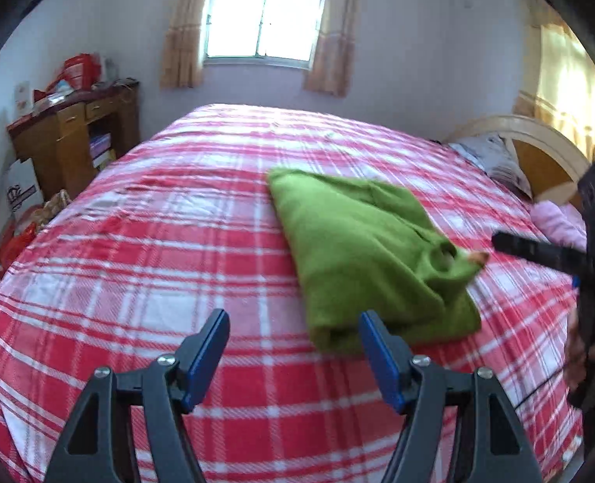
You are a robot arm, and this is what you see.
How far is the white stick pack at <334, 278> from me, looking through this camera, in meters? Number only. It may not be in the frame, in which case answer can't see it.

can't see it

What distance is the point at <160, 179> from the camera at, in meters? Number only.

0.352

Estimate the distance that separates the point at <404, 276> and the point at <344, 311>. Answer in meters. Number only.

0.060

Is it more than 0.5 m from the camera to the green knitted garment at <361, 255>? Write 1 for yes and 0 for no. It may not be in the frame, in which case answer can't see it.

0

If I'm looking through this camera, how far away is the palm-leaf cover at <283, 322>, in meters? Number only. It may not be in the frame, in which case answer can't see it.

can't see it

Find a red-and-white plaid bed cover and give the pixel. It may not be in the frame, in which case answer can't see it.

<174, 267>

